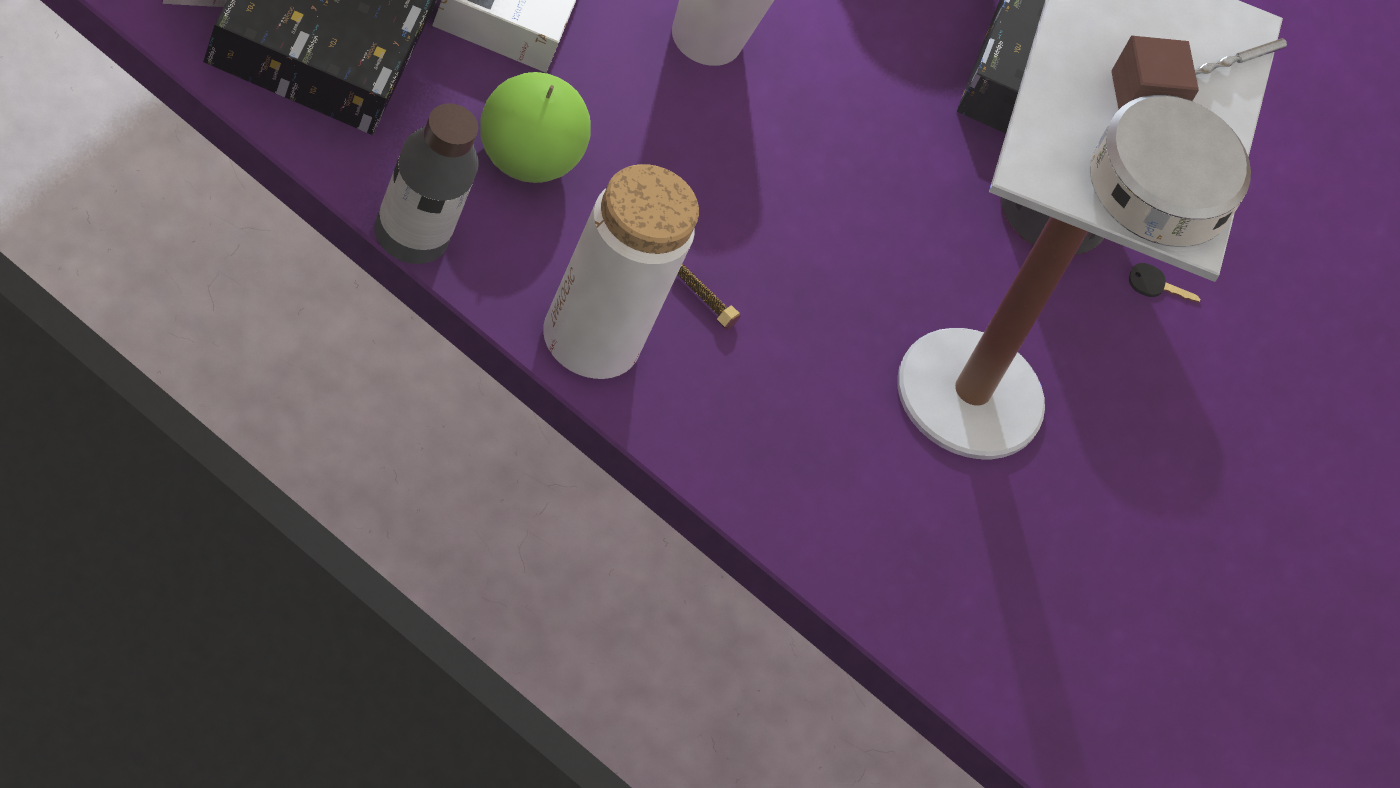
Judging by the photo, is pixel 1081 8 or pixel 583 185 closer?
pixel 1081 8

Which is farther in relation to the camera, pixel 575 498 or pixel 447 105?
pixel 575 498

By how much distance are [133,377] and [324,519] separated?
41.47 inches

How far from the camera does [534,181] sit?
278.9 centimetres

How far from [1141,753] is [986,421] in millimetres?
236

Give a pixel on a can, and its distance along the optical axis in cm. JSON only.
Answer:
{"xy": [1170, 170], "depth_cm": 249.6}

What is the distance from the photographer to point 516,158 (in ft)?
9.084

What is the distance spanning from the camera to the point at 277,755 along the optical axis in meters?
2.543

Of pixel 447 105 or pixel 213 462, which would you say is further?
pixel 447 105

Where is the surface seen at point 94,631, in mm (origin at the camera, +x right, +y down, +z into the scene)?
(-346, 136, 2590)

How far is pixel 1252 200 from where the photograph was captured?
2.967 metres

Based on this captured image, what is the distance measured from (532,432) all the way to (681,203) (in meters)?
0.960

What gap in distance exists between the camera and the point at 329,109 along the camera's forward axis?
109.79 inches

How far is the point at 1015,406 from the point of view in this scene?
2.806 m

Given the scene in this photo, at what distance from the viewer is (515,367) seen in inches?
107.60

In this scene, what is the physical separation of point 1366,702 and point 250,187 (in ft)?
3.998

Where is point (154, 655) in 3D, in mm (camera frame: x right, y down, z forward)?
(-308, 148, 2564)

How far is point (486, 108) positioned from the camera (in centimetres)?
278.1
